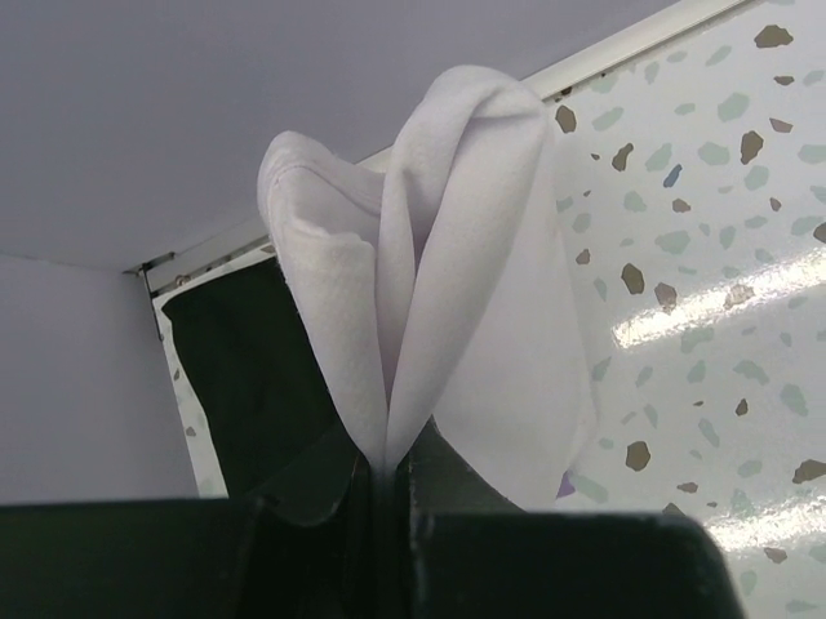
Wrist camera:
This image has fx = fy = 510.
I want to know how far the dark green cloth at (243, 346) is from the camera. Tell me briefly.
It's roughly 363 mm from the lens.
